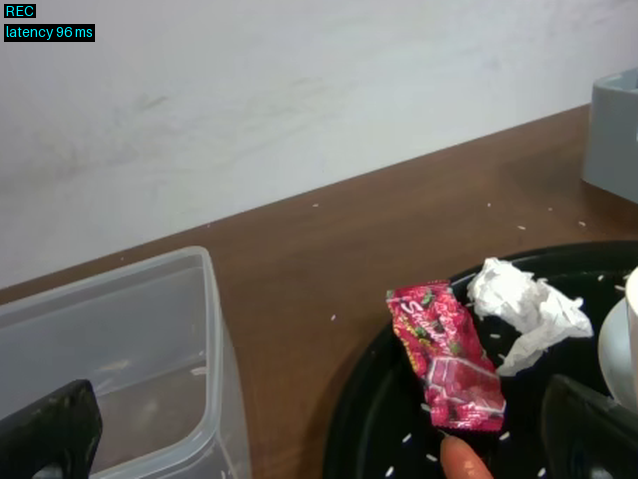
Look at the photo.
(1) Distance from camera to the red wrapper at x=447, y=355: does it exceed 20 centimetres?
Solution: yep
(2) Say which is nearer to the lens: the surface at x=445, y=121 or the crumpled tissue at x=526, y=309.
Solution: Of the two, the surface at x=445, y=121 and the crumpled tissue at x=526, y=309, the one nearest the camera is the crumpled tissue at x=526, y=309.
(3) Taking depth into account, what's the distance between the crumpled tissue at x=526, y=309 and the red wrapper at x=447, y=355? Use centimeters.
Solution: The red wrapper at x=447, y=355 lies at a distance from the crumpled tissue at x=526, y=309 of about 6.5 centimetres.
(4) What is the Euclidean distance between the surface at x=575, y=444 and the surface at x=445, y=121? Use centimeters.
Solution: The 3D distance between the surface at x=575, y=444 and the surface at x=445, y=121 comes to 61.1 centimetres.
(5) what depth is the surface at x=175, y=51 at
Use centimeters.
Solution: The distance between the camera and the surface at x=175, y=51 comes out to 53.0 centimetres.
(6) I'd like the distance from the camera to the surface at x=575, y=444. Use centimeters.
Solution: The distance from the camera to the surface at x=575, y=444 is 8.2 centimetres.
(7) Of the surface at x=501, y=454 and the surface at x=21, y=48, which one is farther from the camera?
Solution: Looking at the surface at x=21, y=48 and the surface at x=501, y=454, the one further back is the surface at x=21, y=48.
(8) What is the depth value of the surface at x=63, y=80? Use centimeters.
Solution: The distance from the camera to the surface at x=63, y=80 is 51.7 centimetres.
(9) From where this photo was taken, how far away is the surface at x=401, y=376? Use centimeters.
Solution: In this image, the depth of the surface at x=401, y=376 is roughly 30.9 centimetres.
